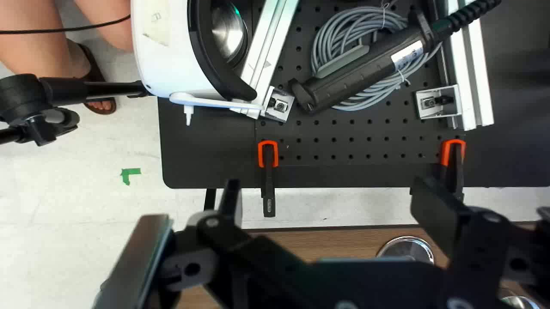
**Question:** Compute the depth of the spot at pixel (323, 161) in camera coordinates.
**Answer:** Roughly 474 mm.

**Question:** I need the actual distance from the spot at pixel (509, 86) to the spot at pixel (209, 34), not the on-screen one.
**Answer:** That's roughly 433 mm.

**Question:** If you measured straight from the spot at pixel (123, 149) to the spot at pixel (56, 162) with a ruler, what would you get?
**Answer:** It comes to 268 mm.

**Question:** Please report the distance between the lens and the spot at pixel (209, 34).
**Answer:** I'd say 301 mm.

